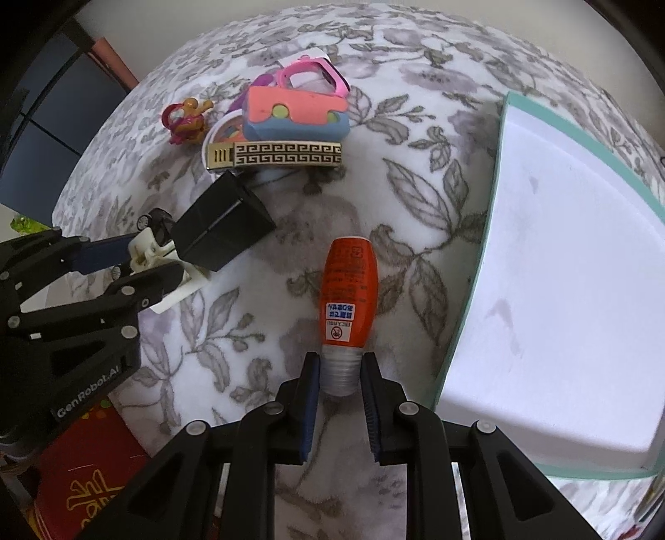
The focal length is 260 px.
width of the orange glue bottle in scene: 2.5 centimetres.
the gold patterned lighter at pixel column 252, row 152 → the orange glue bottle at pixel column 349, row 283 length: 8.9 centimetres.
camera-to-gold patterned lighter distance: 11.9 centimetres.
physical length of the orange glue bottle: 7.6 centimetres.
